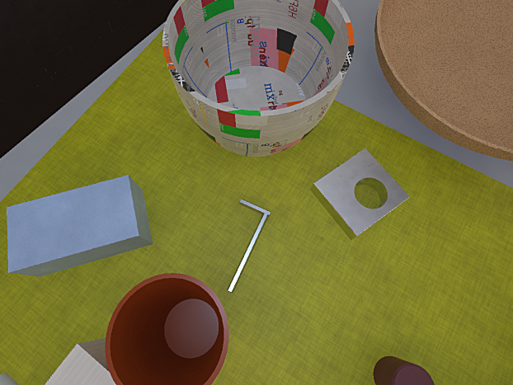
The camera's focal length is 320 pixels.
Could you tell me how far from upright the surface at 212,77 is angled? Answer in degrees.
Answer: 22°.
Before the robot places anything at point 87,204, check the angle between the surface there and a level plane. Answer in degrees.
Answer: 0°.
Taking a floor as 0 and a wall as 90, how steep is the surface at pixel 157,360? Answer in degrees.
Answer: 82°.
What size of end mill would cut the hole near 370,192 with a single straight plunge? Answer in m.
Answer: 0.031 m.
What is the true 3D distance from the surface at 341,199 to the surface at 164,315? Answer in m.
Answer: 0.185 m.
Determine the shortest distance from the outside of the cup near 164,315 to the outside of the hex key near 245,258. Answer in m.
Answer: 0.015 m.
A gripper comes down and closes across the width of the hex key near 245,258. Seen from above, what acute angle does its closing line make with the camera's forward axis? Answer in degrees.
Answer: 65°.
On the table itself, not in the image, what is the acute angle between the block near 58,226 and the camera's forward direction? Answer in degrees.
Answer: 71°.
